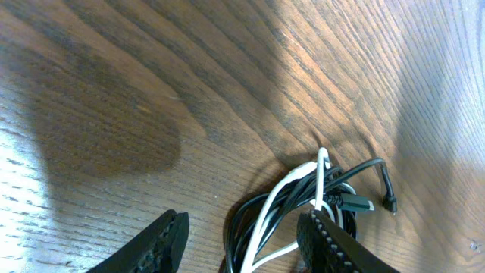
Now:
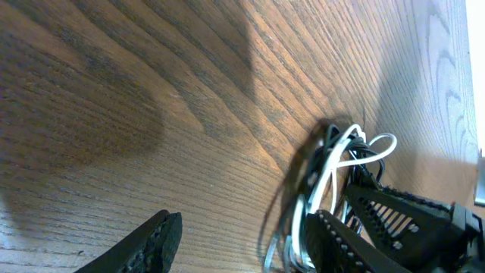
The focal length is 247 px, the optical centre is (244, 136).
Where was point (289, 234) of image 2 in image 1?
hidden
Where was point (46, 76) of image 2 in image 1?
[30, 75]
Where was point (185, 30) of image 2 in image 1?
[184, 26]
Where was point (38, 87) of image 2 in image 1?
[21, 87]
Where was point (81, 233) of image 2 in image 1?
[69, 242]
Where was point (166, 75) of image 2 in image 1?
[163, 75]
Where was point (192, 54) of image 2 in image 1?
[193, 52]
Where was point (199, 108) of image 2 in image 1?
[201, 112]
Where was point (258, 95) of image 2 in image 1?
[269, 98]
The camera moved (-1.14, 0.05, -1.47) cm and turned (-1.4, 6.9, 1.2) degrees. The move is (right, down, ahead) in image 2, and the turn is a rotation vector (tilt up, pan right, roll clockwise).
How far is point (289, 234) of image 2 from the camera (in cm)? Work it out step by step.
Same point in image 1: hidden, so can't triangulate
Depth by eye: about 21.0 cm
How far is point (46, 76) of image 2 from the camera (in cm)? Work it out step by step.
Same point in image 1: (30, 75)
Lens distortion: small
Corrected for the turn = (30, 75) rotated by (1.4, -6.9, -1.2) degrees = (-32, 66)
Parallax in x = -32 - 46 = -78 px
Pixels from centre = -32 - 244 = -276 px
Depth = (focal length * move right - pixels from centre * move ahead) / parallax = (247 * (-1.14) - (-276) * (-1.47)) / (-78) = (-281.58 - 405.72) / (-78) = -687.3 / (-78) = 8.8 cm
